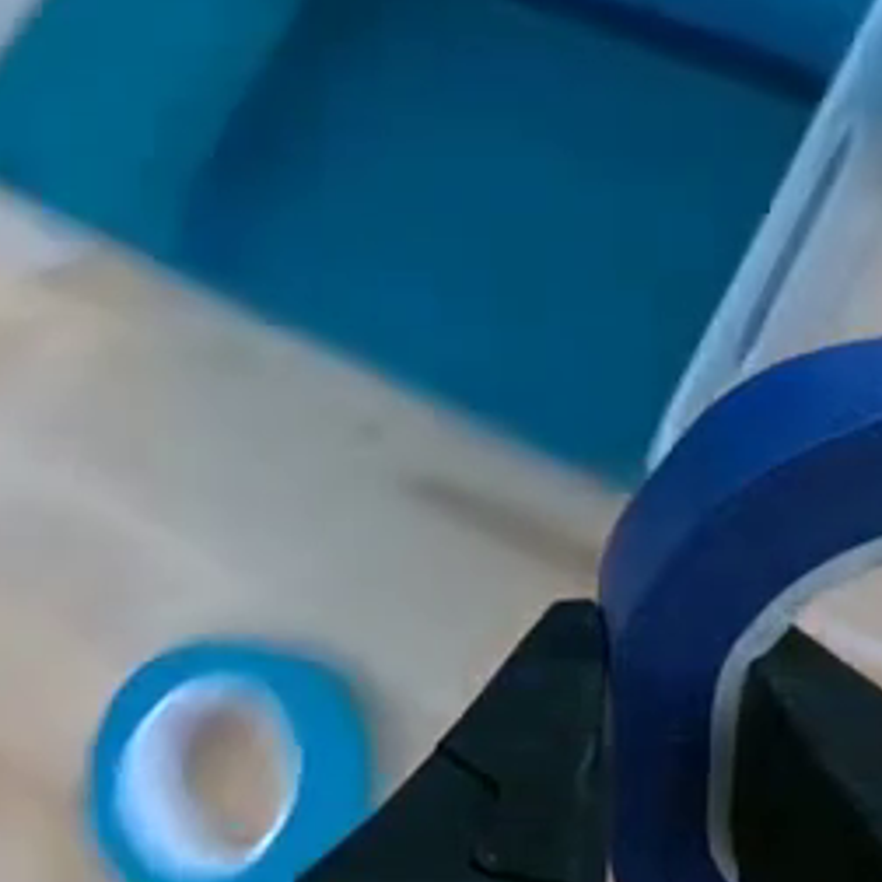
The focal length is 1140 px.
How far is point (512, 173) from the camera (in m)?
0.30
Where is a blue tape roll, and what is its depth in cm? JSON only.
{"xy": [215, 677], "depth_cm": 25.6}
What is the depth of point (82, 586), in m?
0.30
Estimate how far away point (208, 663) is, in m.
0.26
